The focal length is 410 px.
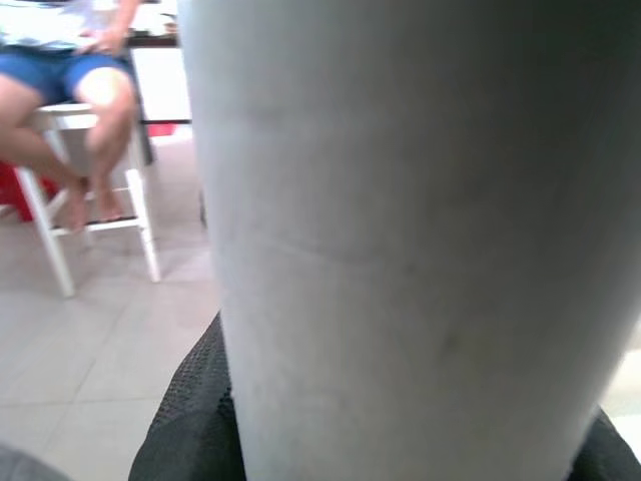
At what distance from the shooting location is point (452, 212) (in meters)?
0.046

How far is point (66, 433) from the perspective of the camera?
91.8 cm

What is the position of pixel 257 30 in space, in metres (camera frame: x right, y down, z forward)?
(-0.007, -0.023, 0.044)

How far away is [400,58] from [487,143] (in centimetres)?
1.3

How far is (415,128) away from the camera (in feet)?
0.142

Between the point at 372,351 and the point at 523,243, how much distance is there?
23mm

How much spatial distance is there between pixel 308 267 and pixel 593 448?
0.057 metres

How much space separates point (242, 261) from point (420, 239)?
24 millimetres

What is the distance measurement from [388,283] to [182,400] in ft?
0.131

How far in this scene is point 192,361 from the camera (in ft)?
0.231

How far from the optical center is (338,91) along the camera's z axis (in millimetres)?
44

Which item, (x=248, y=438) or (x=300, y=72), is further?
(x=248, y=438)

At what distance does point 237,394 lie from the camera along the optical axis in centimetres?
6.5

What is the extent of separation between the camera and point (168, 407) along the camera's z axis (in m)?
0.065

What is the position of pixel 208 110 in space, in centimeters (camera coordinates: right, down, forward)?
(-1.4, -1.6, 5.1)

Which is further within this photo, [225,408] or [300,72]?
[225,408]

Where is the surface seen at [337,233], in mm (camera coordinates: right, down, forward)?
(2, 0, 49)

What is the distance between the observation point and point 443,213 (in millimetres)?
46

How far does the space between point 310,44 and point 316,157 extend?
12mm

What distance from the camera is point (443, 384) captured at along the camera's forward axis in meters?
0.055
